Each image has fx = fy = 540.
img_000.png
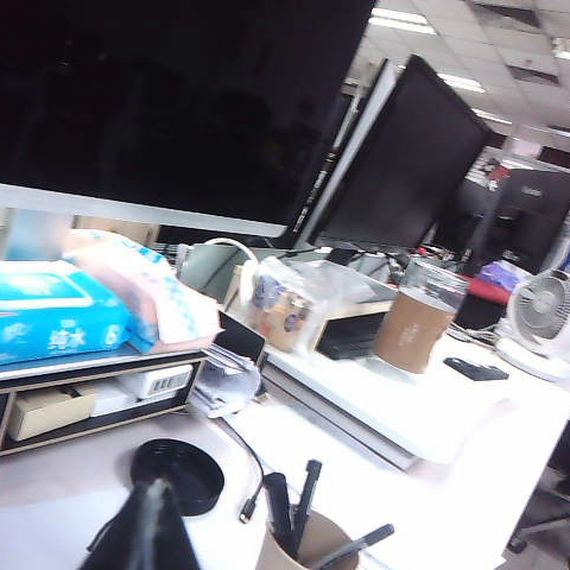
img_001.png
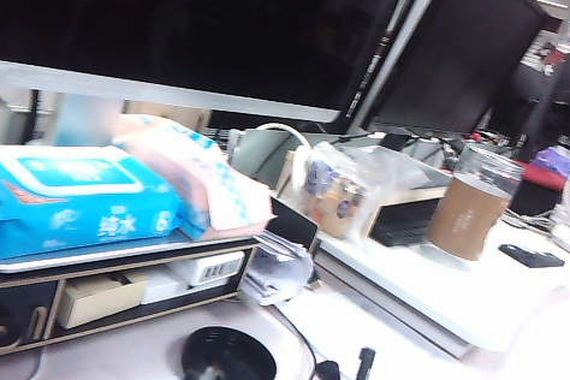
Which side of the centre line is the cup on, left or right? right
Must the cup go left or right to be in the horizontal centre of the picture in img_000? left
